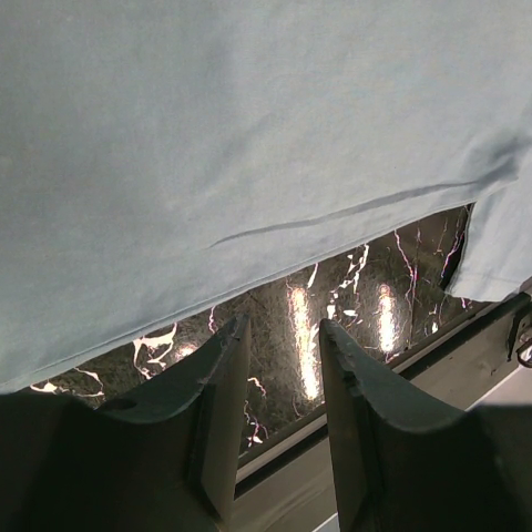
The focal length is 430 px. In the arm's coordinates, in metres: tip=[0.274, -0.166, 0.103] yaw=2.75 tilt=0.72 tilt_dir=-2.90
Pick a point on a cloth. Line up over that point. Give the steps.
Cloth: at (146, 160)
Where the gripper would land: (180, 239)
Offset right in the image ≈ -0.012 m
Offset up in the image ≈ 0.042 m
Image right, in the arm's axes = (cos(yaw), sin(yaw)) = (cos(2.75), sin(2.75)) = (-0.924, 0.382)
Image up, in the arm's axes = (-sin(yaw), cos(yaw)) = (-0.382, -0.924)
Move = offset right × image right + offset up × image up = -0.012 × (-0.924, 0.382) + 0.042 × (-0.382, -0.924) = (-0.005, -0.043) m
New position = tip + move = (0.274, -0.166) + (-0.005, -0.043) = (0.269, -0.209) m
Distance to move = √((-0.005)² + (-0.043)²) = 0.043 m
Already lined up (within 0.02 m)? 0.043 ≥ 0.02, so no
